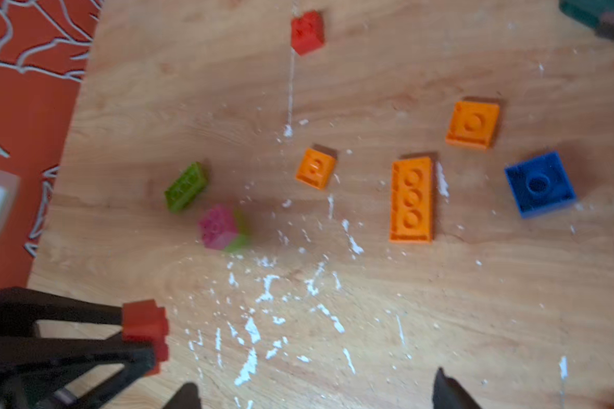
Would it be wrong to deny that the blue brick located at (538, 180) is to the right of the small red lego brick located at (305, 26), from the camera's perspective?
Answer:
yes
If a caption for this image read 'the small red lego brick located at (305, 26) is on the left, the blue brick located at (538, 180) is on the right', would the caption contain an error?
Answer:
no
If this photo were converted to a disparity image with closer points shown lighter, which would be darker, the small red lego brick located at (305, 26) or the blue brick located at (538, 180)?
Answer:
the small red lego brick
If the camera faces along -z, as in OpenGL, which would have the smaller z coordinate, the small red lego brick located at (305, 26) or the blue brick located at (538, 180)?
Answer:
the small red lego brick
